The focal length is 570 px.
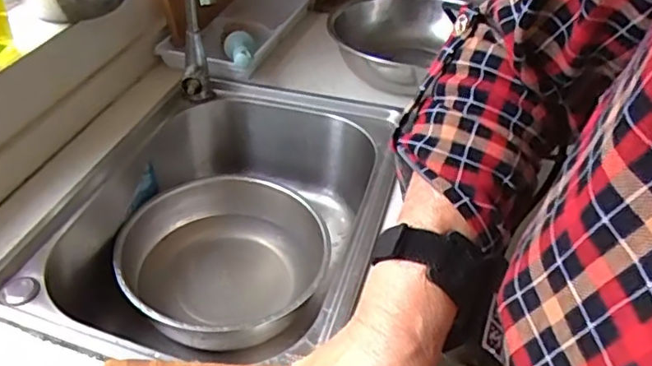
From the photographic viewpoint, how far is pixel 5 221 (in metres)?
0.655

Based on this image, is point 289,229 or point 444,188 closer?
point 444,188

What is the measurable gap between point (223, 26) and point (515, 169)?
2.618 feet

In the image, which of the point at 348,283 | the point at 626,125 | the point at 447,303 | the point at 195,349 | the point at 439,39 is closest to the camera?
the point at 626,125

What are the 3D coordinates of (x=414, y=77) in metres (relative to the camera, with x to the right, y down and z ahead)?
(0.127, -0.156, 0.862)

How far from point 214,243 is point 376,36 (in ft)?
1.450

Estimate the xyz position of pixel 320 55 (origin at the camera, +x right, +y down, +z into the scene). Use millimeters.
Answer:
(-12, -223, 997)

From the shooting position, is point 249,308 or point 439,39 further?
point 439,39

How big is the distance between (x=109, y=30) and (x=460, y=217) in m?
0.667

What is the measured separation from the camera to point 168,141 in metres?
0.882

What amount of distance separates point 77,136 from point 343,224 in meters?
0.422

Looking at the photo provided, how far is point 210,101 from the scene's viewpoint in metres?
0.896

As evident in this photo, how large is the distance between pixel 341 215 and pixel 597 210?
68.0 cm

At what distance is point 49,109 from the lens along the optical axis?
74.7 cm

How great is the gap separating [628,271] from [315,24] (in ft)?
3.124

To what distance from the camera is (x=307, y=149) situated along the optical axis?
0.927 metres

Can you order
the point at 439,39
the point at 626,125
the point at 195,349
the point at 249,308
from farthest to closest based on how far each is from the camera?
1. the point at 439,39
2. the point at 249,308
3. the point at 195,349
4. the point at 626,125

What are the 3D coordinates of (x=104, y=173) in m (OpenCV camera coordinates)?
(-0.301, -0.012, 0.746)

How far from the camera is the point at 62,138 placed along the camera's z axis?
77.5 cm

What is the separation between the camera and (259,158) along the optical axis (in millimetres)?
966

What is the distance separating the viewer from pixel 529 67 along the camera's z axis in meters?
0.336

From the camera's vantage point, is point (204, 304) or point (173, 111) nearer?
point (204, 304)

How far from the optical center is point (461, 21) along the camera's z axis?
386 millimetres
